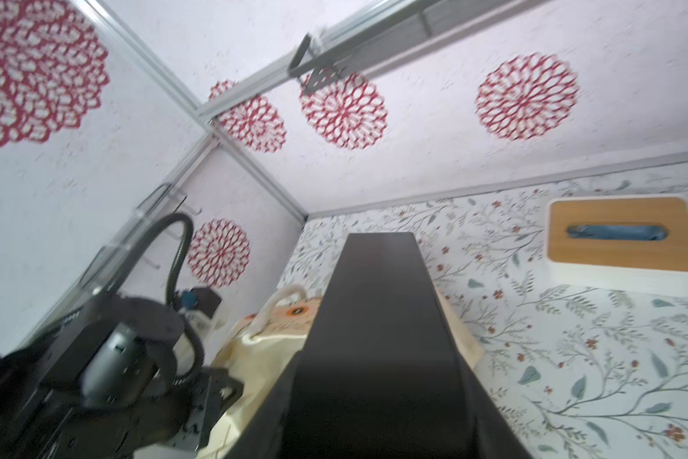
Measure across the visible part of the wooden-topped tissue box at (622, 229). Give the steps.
Actual size ≈ 13.7 cm
Edges: (619, 290), (625, 195)
Apparent size = √((625 - 619)² + (290 - 195)²) = 95 px
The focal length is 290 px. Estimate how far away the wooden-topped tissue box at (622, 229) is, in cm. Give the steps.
Distance from the camera = focal length × actual size / apparent size = 290 × 13.7 / 95 = 41.8 cm
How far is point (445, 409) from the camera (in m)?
0.065
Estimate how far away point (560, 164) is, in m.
0.623
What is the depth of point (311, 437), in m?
0.064
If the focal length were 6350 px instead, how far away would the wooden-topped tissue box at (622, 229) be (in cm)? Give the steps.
Distance from the camera = focal length × actual size / apparent size = 6350 × 13.7 / 95 = 915.7 cm
